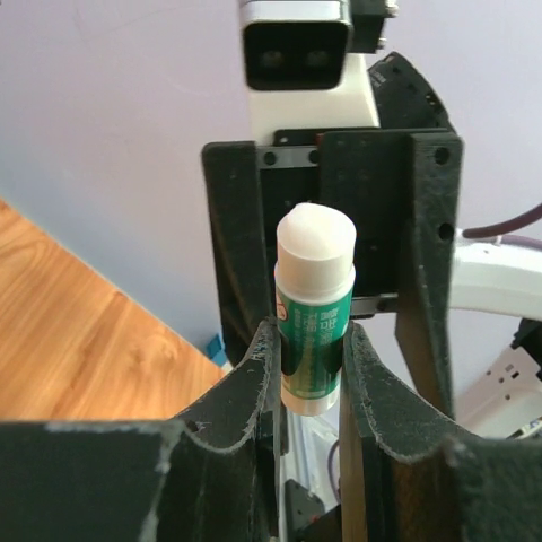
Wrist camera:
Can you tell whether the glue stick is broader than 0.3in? Yes
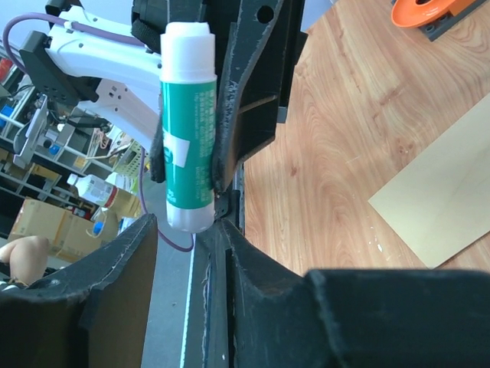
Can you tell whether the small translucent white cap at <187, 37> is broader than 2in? No
